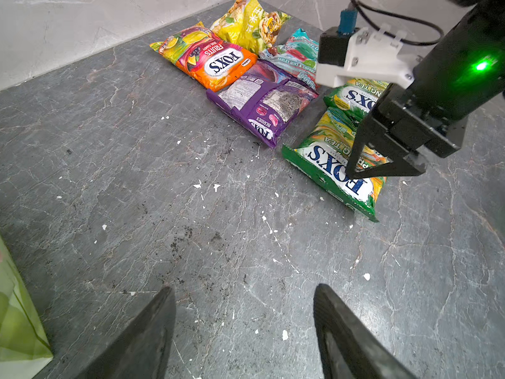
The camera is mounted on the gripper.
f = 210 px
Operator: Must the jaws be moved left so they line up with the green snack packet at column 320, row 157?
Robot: No.
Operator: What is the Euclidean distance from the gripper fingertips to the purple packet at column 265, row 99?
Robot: 286 millimetres.
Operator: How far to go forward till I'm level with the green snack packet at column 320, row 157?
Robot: 194 millimetres.
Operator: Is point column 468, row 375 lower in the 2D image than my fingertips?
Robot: Yes.
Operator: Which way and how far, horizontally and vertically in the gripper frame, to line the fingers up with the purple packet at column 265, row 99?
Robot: 31 millimetres to the right, 46 millimetres up.
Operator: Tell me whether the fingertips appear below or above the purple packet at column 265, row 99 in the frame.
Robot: Below.
